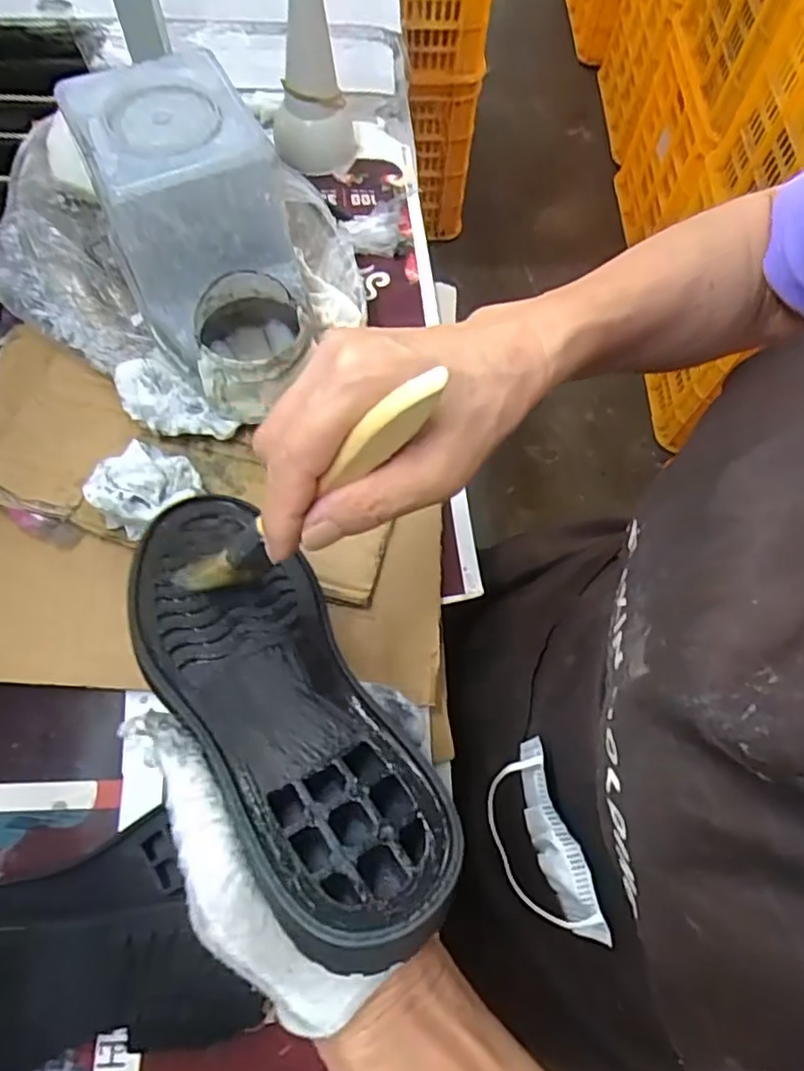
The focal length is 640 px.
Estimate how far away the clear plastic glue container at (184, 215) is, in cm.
39.8
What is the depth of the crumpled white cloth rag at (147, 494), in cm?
38.4
